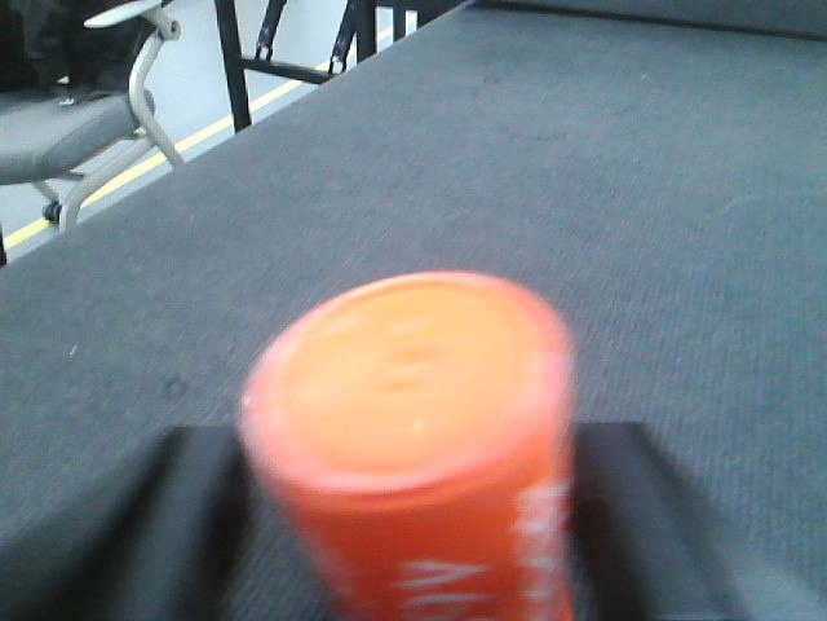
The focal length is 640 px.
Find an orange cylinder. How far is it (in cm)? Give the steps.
Pixel: (406, 423)
Endpoints: (246, 446), (570, 446)
Size in the image = 570 - 246 = 324 px
Actual size ≈ 5.1 cm
Depth = focal length * actual size / size in the image = 640 * 5.1 / 324 = 10.1 cm
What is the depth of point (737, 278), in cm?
23.4
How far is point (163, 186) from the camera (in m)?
0.286
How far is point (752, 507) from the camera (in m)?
0.159
